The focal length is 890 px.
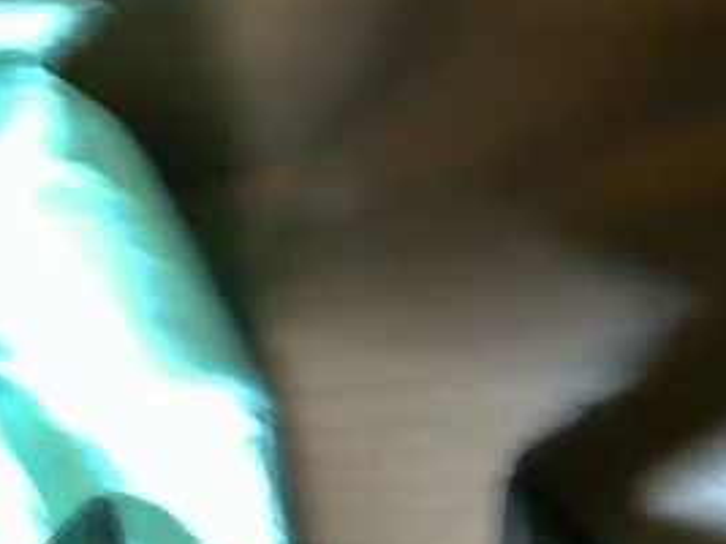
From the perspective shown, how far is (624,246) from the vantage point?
7.3 cm

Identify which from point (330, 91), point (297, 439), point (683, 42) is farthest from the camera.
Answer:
point (297, 439)

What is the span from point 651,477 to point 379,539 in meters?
0.042

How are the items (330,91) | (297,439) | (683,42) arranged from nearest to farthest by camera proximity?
(683,42) < (330,91) < (297,439)

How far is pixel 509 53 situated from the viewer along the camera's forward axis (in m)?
0.071

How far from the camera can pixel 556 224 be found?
76 mm

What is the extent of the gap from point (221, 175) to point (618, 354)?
4.6 centimetres

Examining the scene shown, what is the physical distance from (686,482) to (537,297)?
21 millimetres

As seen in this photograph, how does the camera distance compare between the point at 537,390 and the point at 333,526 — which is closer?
the point at 537,390

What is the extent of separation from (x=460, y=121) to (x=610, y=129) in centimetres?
1.3

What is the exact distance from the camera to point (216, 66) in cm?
9.0

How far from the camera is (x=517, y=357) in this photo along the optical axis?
0.085m

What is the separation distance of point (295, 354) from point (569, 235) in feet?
0.135

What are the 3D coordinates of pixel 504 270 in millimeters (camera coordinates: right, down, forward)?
(13, 0, 81)

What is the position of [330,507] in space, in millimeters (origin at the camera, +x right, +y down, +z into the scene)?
(-5, 31, 117)

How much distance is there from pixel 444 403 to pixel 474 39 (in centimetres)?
4.0

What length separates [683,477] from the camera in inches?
3.19

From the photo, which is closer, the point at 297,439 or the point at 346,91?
the point at 346,91

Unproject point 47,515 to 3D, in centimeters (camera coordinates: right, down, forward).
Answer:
(-3.9, 3.0, 10.8)

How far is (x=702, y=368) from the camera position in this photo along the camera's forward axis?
0.074 metres

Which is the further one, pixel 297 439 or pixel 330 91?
pixel 297 439

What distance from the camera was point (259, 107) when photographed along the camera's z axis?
89mm

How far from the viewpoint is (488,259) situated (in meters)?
0.082
